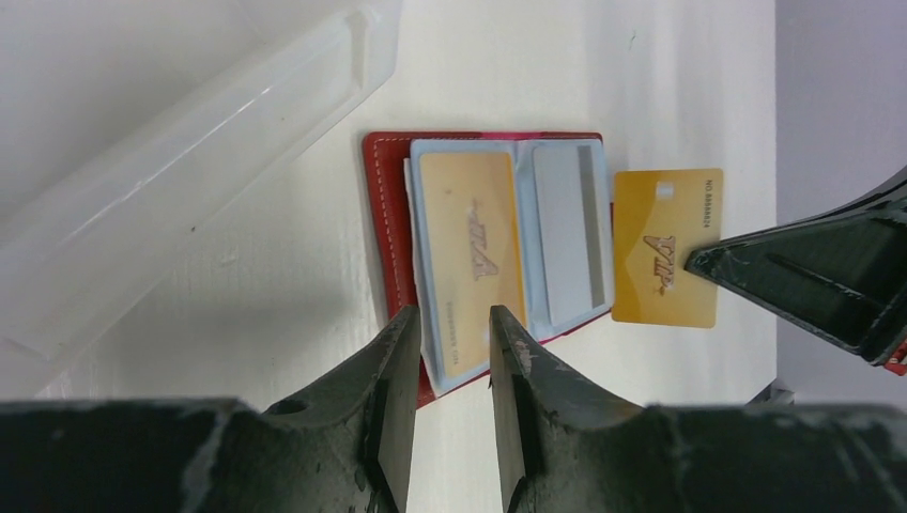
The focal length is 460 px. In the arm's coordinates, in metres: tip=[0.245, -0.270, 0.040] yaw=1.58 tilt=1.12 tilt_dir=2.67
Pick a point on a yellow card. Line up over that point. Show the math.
Yellow card: at (665, 200)
Spot straight below the gripper: (397, 310)
Gap right in the image ≈ 0.146 m
Gap up in the image ≈ 0.053 m
Image right, in the arm's axes = (cos(yaw), sin(yaw)) = (cos(1.58), sin(1.58)) = (-0.009, 1.000)
Image up, in the arm's axes = (-sin(yaw), cos(yaw)) = (-1.000, -0.009)
Move = gap right × image right + gap up × image up = 0.146 × (-0.009, 1.000) + 0.053 × (-1.000, -0.009) = (-0.054, 0.146) m
New position = tip + move = (0.245, -0.270) + (-0.054, 0.146) = (0.191, -0.124) m
Distance to move = √((-0.054)² + 0.146²) = 0.156 m
Lined up before moving (within 0.02 m)? 0.156 ≥ 0.02, so no
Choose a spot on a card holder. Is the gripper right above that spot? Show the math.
Card holder: at (558, 170)
Spot straight below the gripper: (397, 310)
Gap right in the image ≈ 0.087 m
Gap up in the image ≈ 0.064 m
Image right, in the arm's axes = (cos(yaw), sin(yaw)) = (cos(1.58), sin(1.58)) = (-0.009, 1.000)
Image up, in the arm's axes = (-sin(yaw), cos(yaw)) = (-1.000, -0.009)
Move = gap right × image right + gap up × image up = 0.087 × (-0.009, 1.000) + 0.064 × (-1.000, -0.009) = (-0.065, 0.086) m
New position = tip + move = (0.245, -0.270) + (-0.065, 0.086) = (0.180, -0.184) m
Distance to move = √((-0.065)² + 0.086²) = 0.108 m
Lined up (within 0.02 m)? 0.108 ≥ 0.02, so no
